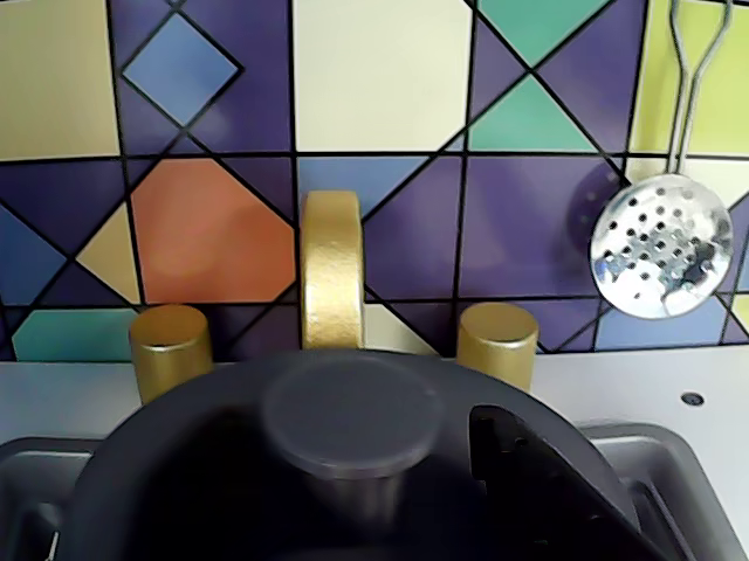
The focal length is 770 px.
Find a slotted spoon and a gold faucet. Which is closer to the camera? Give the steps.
Slotted spoon: at (660, 248), depth ≈ 25.5 cm
Gold faucet: at (332, 270), depth ≈ 19.3 cm
Comparison: 19.3 < 25.5
Answer: gold faucet
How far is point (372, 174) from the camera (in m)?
0.255
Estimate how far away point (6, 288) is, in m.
0.271
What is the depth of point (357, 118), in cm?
24.5
